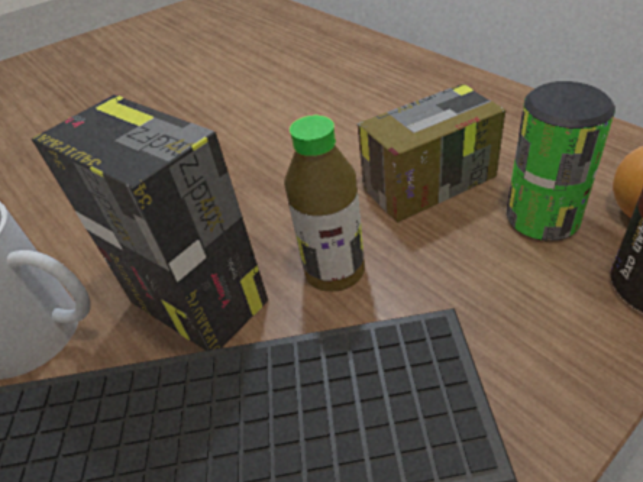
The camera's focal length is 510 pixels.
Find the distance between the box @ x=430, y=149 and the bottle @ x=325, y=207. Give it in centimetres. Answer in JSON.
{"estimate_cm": 13}

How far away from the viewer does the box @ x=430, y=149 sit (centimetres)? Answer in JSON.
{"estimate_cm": 44}

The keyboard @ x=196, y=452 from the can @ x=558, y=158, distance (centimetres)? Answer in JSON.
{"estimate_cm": 32}

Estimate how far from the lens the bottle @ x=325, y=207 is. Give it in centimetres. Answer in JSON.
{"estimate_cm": 36}

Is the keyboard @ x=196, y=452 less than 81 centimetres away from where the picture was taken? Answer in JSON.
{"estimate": true}

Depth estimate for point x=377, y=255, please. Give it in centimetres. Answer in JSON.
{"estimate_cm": 45}

